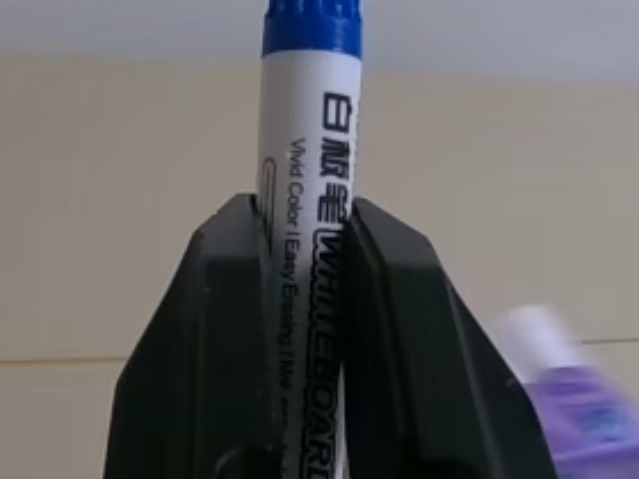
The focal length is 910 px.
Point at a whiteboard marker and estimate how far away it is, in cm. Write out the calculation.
Location: (311, 28)
Edges: (261, 214), (345, 216)
Span in pixels = √((345 − 261)² + (216 − 214)²) = 84 px
True span ≈ 1.1 cm
Distance = focal length × true span ÷ span in pixels = 910 × 1.1 ÷ 84 = 11.9 cm
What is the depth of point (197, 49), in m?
1.033
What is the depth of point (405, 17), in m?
1.071
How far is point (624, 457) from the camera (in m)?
0.387
